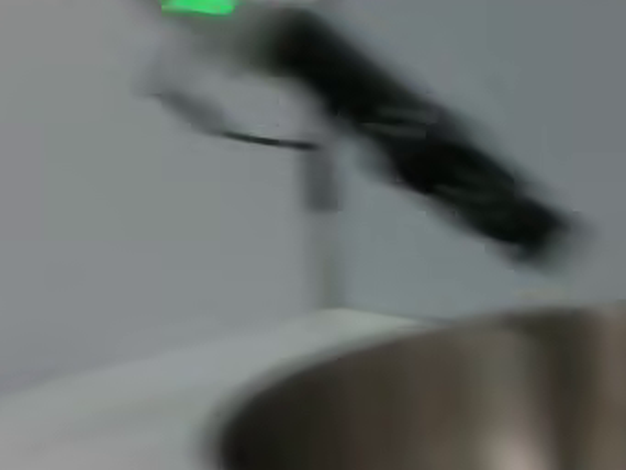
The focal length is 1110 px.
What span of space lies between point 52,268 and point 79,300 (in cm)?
3.4

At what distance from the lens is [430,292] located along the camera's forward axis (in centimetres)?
88.8

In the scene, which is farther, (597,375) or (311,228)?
(311,228)

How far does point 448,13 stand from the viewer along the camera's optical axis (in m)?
0.82

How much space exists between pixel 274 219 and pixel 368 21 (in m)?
0.18

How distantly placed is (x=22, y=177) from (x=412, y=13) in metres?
0.32

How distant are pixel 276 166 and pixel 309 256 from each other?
0.279ft

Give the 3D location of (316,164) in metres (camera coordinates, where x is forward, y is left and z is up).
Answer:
(0.959, -0.003, 0.061)

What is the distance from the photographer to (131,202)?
34.88 inches

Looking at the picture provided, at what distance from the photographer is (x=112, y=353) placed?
888 mm

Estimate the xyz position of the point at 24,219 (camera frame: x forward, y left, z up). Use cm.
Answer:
(84.7, 22.0, 1.2)

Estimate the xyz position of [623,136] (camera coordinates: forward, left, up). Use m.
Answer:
(0.714, -0.198, 0.063)

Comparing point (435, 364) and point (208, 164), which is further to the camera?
point (208, 164)

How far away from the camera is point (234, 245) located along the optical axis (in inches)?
36.66

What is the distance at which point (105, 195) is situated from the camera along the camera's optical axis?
876mm

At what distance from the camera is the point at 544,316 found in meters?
0.44

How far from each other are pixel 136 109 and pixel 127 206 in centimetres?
7.8

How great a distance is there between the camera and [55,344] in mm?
866

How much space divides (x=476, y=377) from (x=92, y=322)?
1.630ft

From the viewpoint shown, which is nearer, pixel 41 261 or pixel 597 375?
pixel 597 375

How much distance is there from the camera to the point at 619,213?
0.73 meters
